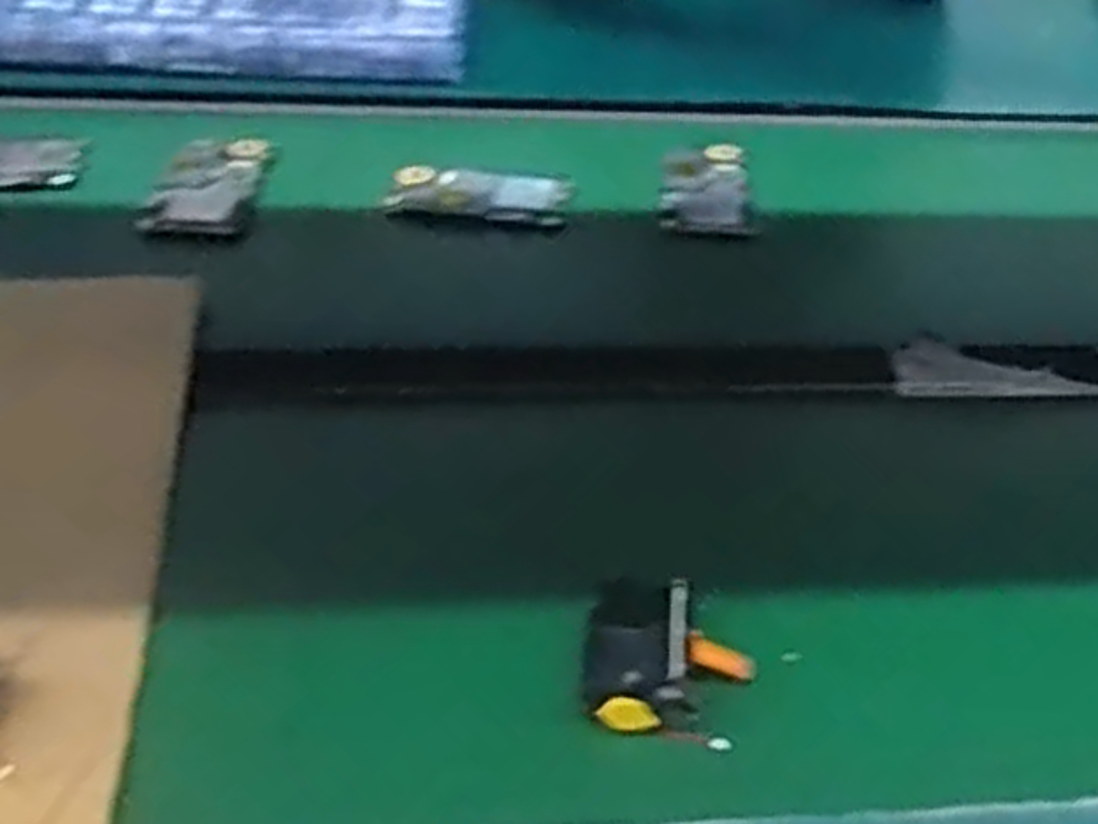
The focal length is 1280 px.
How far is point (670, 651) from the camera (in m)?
0.593
